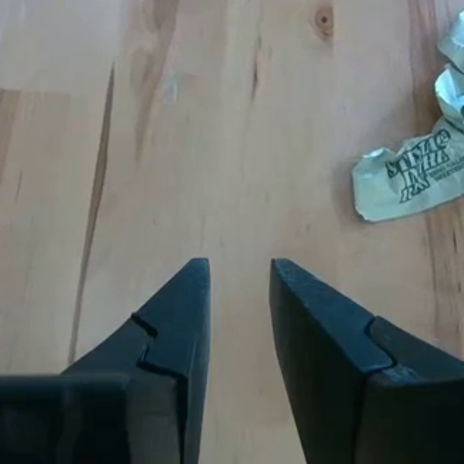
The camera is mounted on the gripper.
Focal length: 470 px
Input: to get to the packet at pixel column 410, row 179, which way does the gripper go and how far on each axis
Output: Right 2.5 inches, then up 0.2 inches, then forward 2.5 inches.
